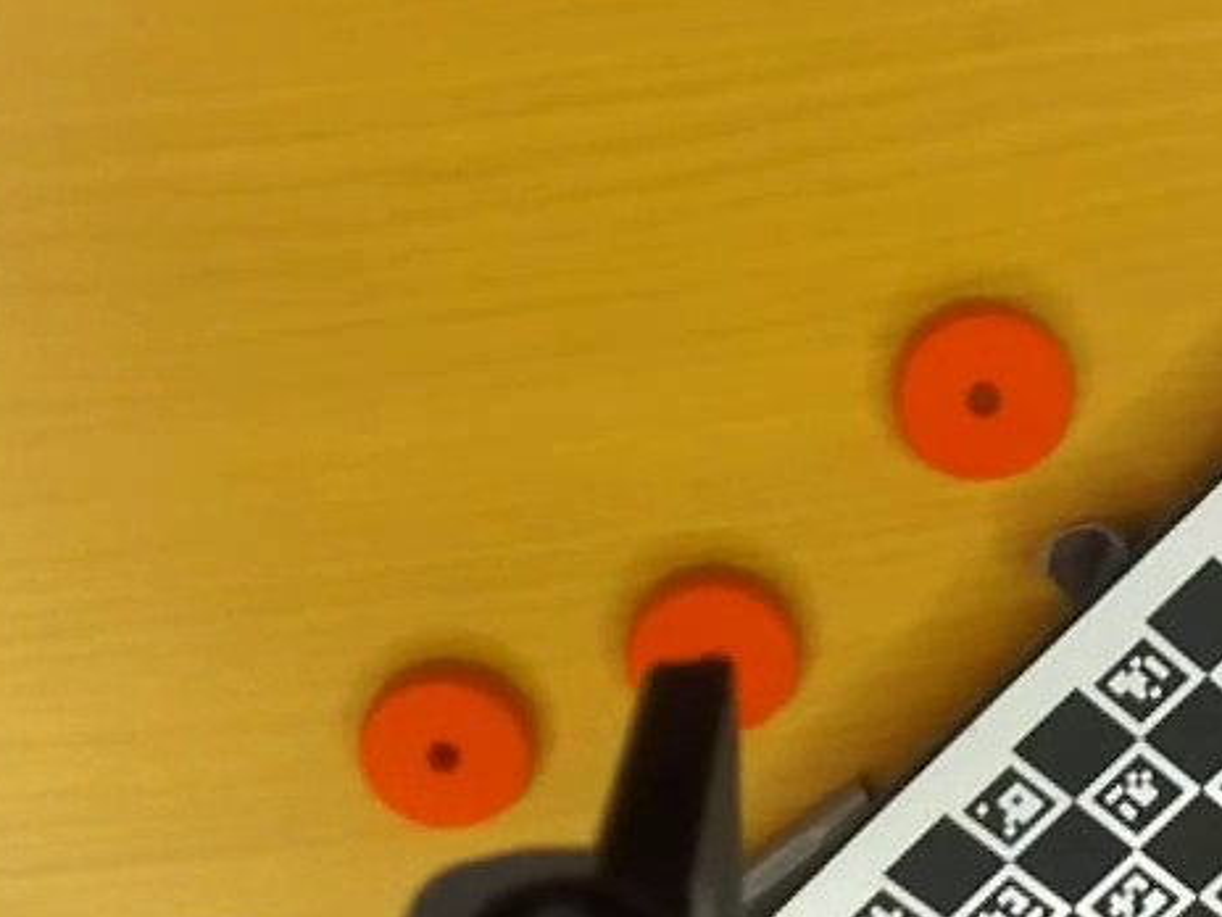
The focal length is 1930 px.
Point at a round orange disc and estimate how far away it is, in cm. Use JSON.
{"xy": [709, 617], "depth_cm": 40.4}
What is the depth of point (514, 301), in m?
0.390
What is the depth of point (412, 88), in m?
0.374
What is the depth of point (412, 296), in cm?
38.8
